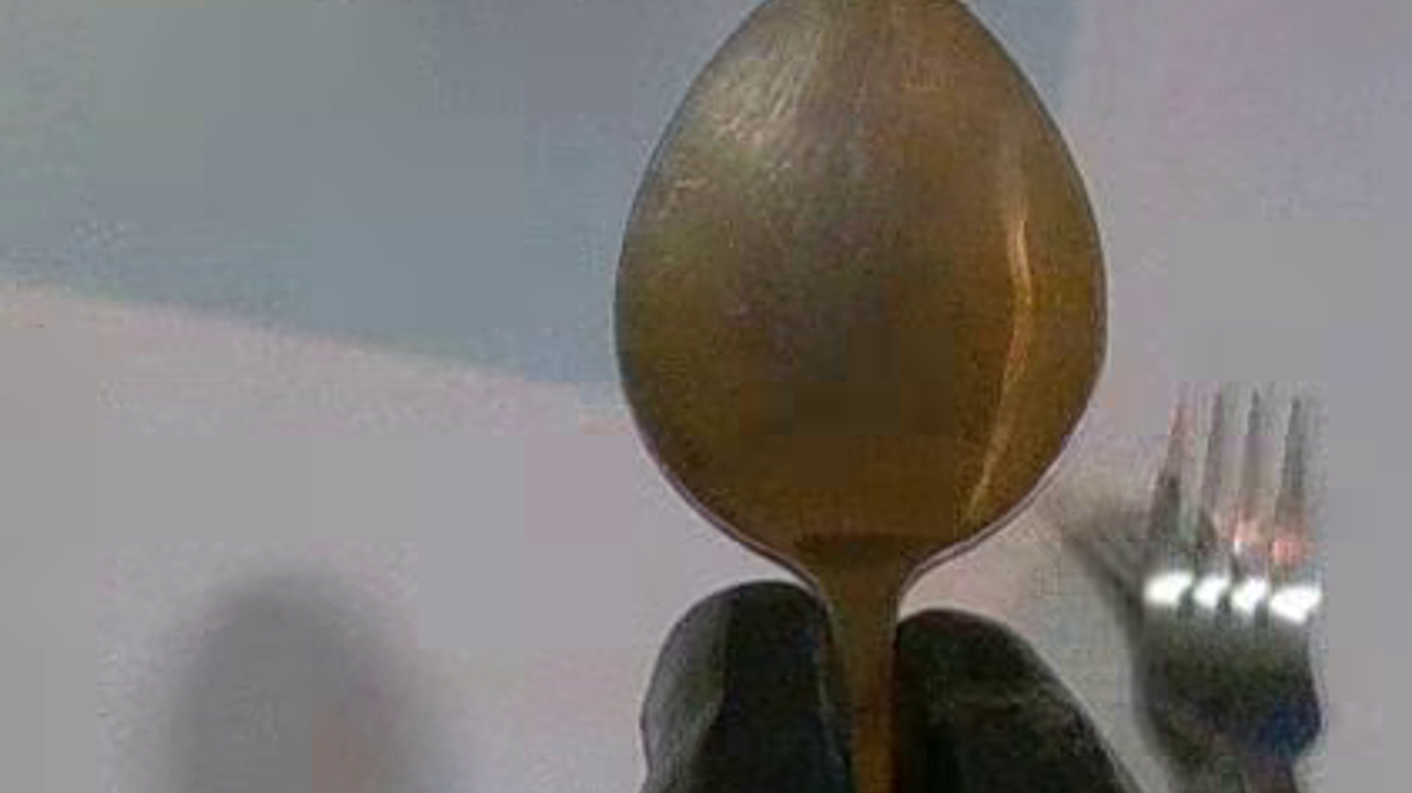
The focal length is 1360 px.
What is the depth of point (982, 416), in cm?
11.2
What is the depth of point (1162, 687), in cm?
18.5
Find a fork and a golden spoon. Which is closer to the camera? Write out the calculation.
Fork: at (1243, 634), depth: about 18.9 cm
Golden spoon: at (861, 279), depth: about 11.5 cm
Depths: 11.5 < 18.9
Answer: golden spoon
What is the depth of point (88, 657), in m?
0.197
